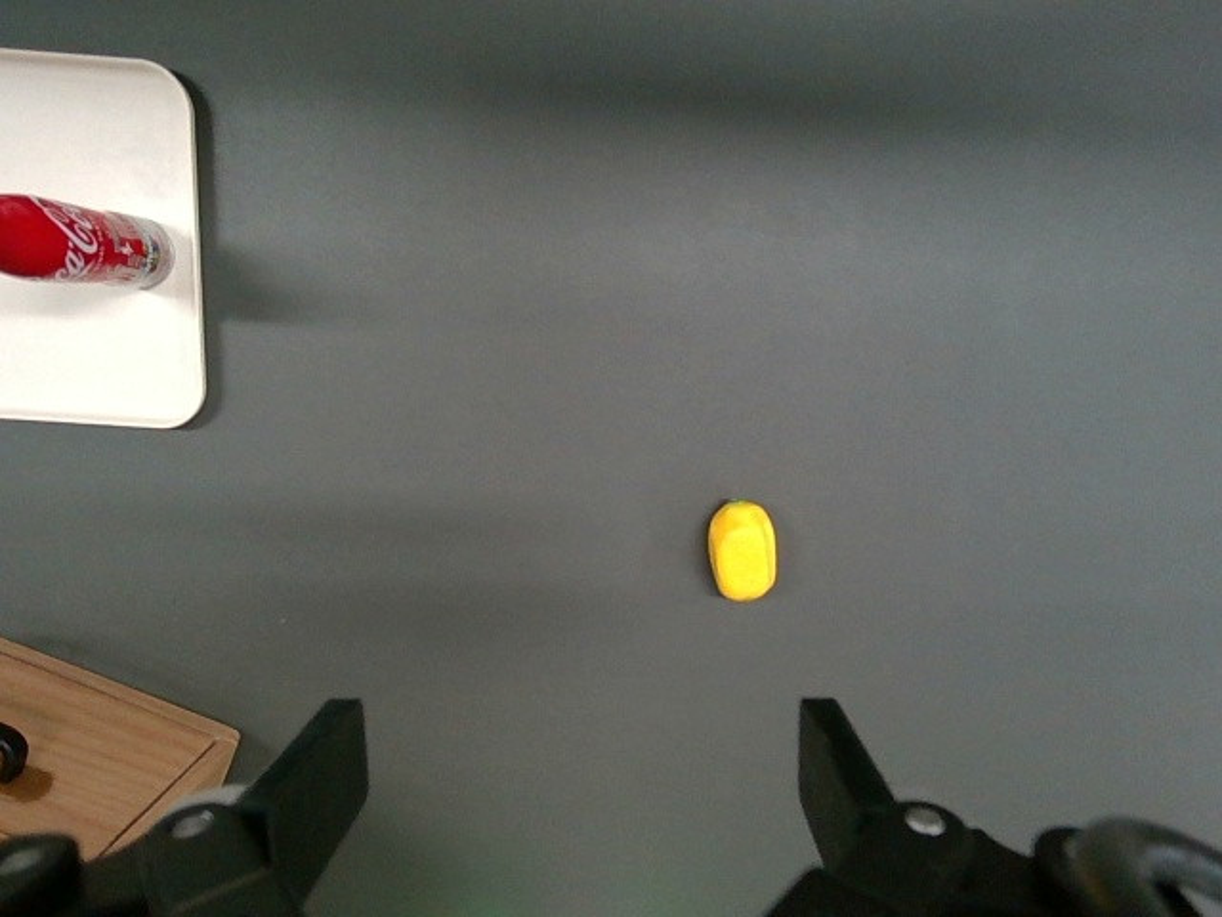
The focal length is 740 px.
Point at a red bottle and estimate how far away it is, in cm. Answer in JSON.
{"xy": [52, 239], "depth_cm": 44.2}
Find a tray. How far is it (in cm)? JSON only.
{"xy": [96, 128], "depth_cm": 53.6}
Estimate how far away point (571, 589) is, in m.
0.603
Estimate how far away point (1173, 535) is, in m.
0.599
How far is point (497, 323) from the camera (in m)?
0.563
